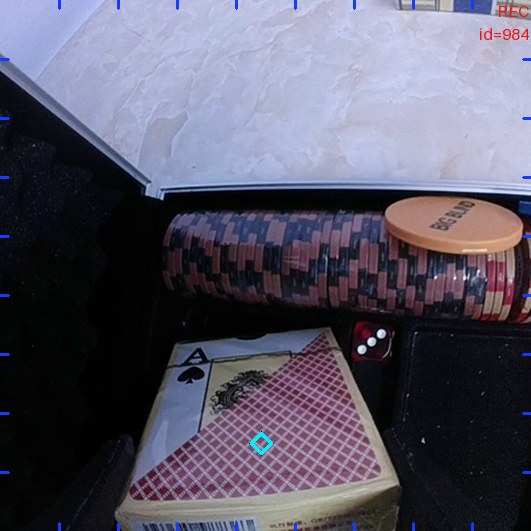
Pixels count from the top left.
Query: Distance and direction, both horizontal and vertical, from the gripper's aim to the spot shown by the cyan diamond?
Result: right: 0.0 inches; up: 0.5 inches
